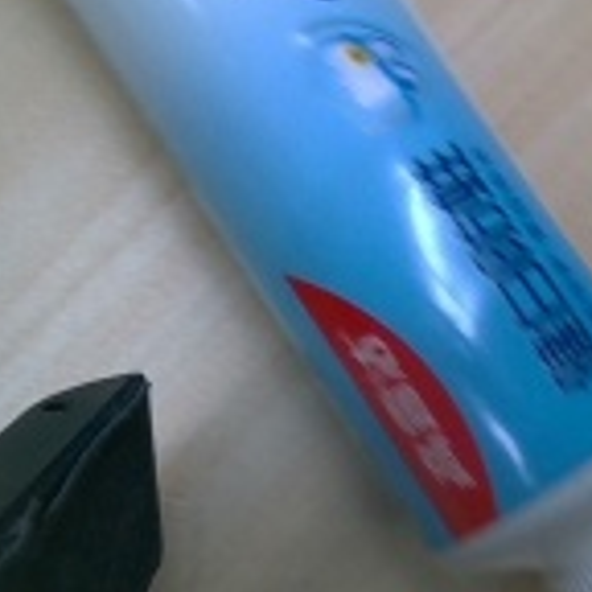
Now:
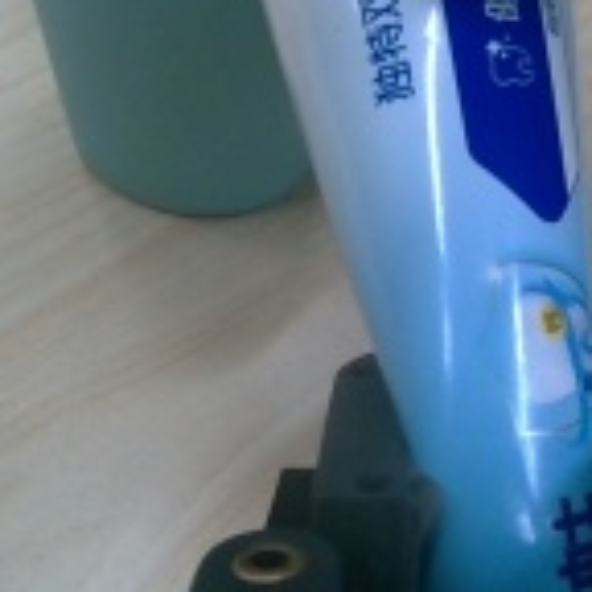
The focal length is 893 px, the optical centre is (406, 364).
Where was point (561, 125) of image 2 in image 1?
moved
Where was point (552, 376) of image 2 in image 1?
moved
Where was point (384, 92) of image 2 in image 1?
moved
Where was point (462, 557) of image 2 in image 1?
moved
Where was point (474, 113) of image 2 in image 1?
moved
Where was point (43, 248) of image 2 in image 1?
out of view
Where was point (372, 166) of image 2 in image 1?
moved
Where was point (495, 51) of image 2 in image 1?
moved
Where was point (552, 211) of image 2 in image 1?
moved
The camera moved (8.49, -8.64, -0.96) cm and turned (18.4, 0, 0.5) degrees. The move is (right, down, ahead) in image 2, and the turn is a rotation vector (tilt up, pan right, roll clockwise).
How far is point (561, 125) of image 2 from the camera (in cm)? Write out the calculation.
Same point in image 1: it moved, so can't triangulate
Depth ~ 8.5 cm
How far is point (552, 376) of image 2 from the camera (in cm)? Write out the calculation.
Same point in image 1: it moved, so can't triangulate
Depth ~ 8.4 cm
